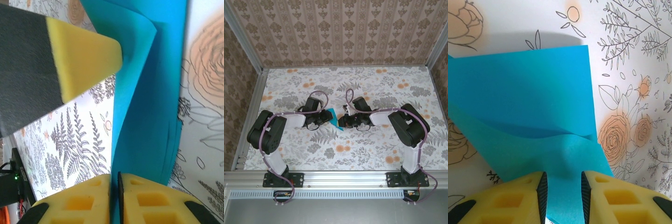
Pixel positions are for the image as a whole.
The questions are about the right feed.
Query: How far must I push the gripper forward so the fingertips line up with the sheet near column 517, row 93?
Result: 6 mm
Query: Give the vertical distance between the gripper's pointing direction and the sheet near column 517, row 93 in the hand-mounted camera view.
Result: up 44 mm
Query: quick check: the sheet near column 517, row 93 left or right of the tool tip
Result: left
